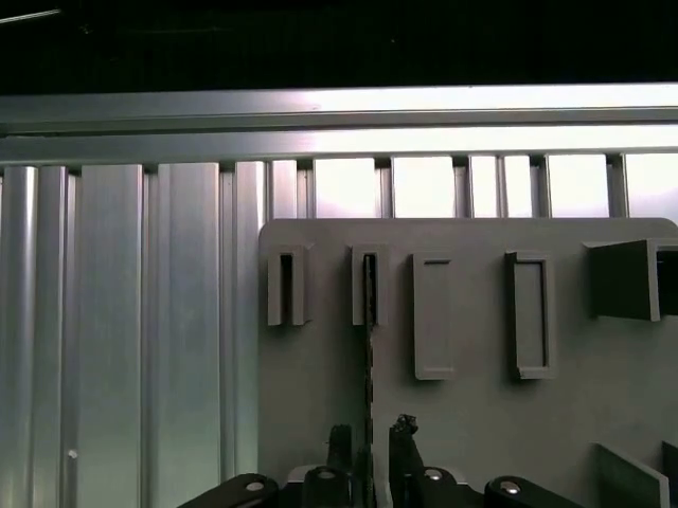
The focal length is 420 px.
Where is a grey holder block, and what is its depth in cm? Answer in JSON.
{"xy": [531, 291], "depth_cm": 19.3}
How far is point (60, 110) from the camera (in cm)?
21.0
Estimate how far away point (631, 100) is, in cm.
21.3
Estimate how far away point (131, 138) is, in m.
0.211
